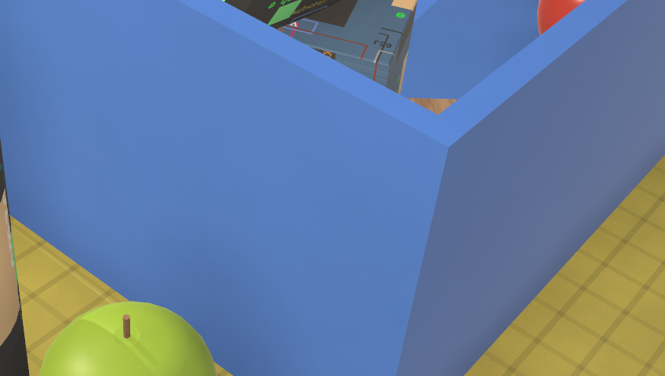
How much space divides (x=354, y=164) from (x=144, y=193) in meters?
0.121

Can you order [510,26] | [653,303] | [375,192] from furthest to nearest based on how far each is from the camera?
[510,26] > [653,303] > [375,192]

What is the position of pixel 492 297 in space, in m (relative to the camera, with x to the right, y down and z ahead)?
(0.067, 0.046, 0.442)

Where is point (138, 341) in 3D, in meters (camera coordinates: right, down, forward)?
(-0.070, 0.055, 0.383)

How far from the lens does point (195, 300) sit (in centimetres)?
44.4

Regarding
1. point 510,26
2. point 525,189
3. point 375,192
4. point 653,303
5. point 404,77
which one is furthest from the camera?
point 510,26

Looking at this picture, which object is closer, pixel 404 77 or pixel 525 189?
pixel 525 189

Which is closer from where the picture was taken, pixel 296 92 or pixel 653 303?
pixel 296 92

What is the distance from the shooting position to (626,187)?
1.843 ft

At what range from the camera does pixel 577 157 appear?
0.446m

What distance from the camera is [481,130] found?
0.330 meters

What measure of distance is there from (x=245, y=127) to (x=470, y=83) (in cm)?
29.3

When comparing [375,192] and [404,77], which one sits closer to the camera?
[375,192]

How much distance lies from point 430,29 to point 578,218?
0.215 m

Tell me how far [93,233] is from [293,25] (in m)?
0.140

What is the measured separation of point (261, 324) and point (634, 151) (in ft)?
0.740

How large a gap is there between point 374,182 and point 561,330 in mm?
193

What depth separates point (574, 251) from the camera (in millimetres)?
533

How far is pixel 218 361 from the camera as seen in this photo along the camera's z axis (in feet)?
1.498

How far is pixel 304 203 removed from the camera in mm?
368

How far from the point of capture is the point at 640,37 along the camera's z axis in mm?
434

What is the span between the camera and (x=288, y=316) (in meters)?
0.408

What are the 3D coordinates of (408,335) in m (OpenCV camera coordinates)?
(0.027, 0.052, 0.372)
